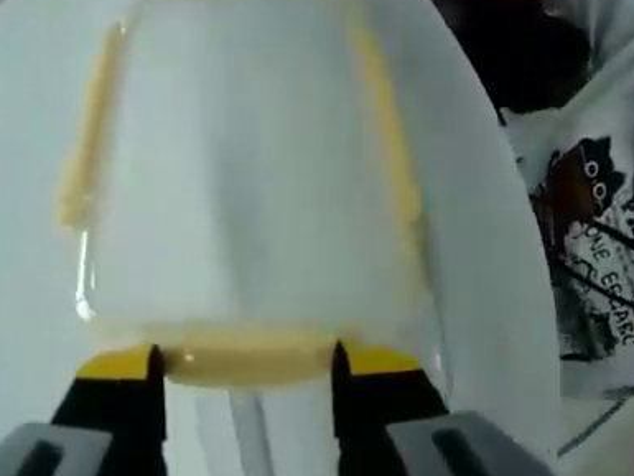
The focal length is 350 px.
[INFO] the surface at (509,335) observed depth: 9.5 in
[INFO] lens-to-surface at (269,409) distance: 8.8 in
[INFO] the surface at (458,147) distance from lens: 10.5 in
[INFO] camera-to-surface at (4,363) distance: 8.3 in
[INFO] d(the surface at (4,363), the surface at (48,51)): 14.1 in
